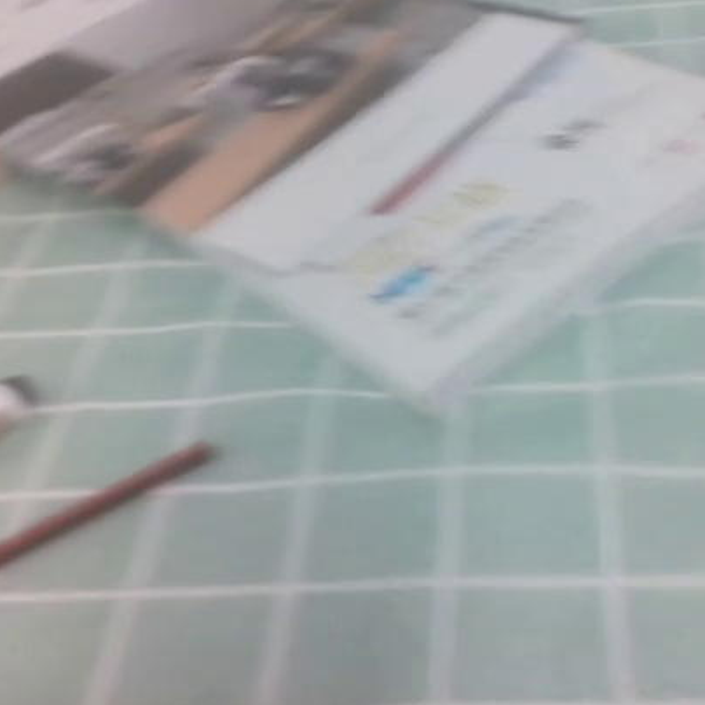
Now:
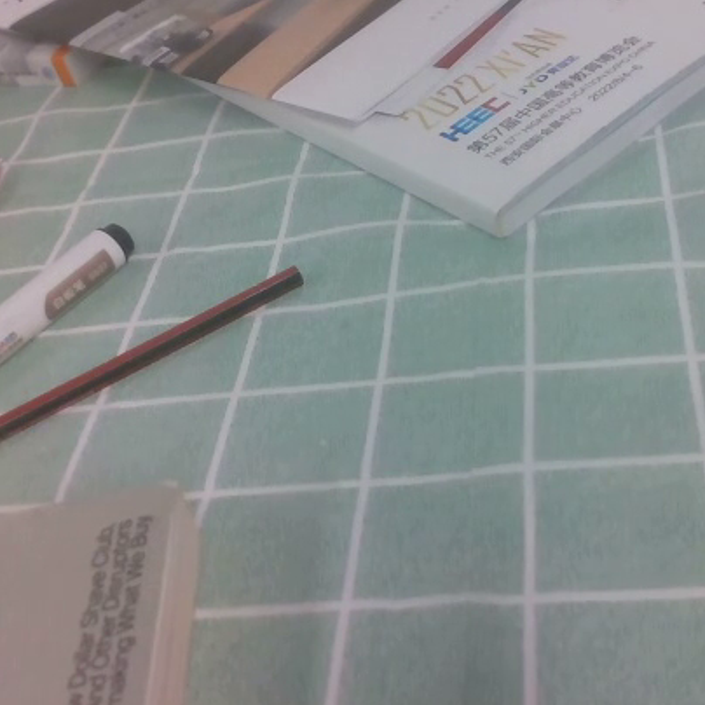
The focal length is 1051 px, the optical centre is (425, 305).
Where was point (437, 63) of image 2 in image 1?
[373, 209]
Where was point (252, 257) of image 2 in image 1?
[164, 420]
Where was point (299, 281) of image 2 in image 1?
[208, 458]
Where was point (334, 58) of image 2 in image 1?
[265, 192]
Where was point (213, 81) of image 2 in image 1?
[138, 207]
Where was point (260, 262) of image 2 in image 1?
[172, 427]
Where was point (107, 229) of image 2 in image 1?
[8, 380]
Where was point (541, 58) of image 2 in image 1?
[481, 214]
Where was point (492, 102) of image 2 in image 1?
[427, 260]
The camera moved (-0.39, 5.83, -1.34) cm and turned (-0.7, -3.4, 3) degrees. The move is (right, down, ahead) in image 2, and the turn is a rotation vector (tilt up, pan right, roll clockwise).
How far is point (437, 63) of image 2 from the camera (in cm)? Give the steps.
In image 1: (373, 209)
Lens distortion: small
With the camera's turn undone = (373, 209) rotated by (0.7, 3.4, -3) degrees = (430, 197)
Shift in y = 197 - 63 = 134 px
Pixels from centre = 197 - 305 = -108 px
Depth = (focal length * move down - pixels from centre * move ahead) / shift = (1051 * 5.83 - (-108) * (-1.34)) / 134 = (6127.33 - 144.72) / 134 = 5982.61 / 134 = 44.6 cm
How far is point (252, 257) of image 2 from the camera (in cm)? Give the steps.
In image 1: (164, 420)
Lens distortion: small
With the camera's turn undone = (164, 420) rotated by (0.7, 3.4, -3) degrees = (236, 417)
Shift in y = 417 - 257 = 160 px
Pixels from centre = 417 - 305 = 112 px
Depth = (focal length * move down - pixels from centre * move ahead) / shift = (1051 * 5.83 - 112 * (-1.34)) / 160 = (6127.33 - (-150.08)) / 160 = 6277.41 / 160 = 39.2 cm
